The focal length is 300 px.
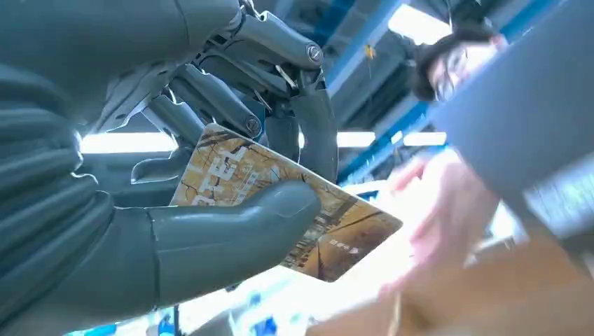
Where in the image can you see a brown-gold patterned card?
(337, 227)

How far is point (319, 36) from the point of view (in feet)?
8.212
